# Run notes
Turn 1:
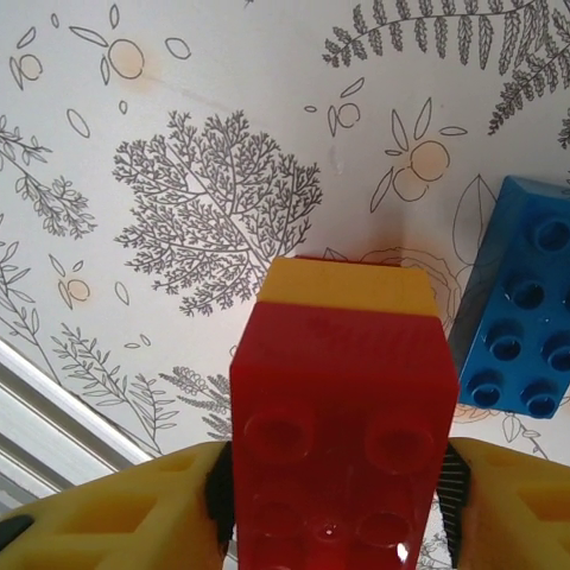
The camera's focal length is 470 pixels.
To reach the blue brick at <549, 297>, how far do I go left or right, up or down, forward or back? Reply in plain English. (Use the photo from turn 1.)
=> To get to the blue brick at <549, 297>: 54 mm to the right, 19 mm up and 35 mm forward.
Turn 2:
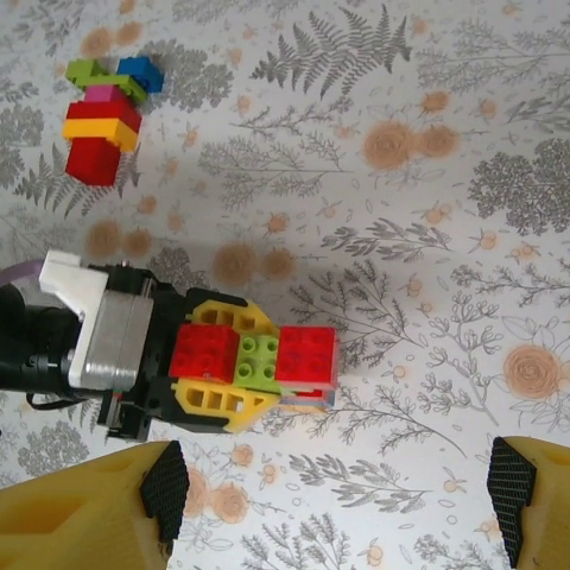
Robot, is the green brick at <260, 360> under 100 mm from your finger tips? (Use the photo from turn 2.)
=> No.
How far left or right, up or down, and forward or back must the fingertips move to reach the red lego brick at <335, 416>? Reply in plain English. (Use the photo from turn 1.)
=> 1 mm to the left, 24 mm up and 15 mm back to reach the red lego brick at <335, 416>.
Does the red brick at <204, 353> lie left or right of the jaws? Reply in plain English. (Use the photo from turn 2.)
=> My answer: left.
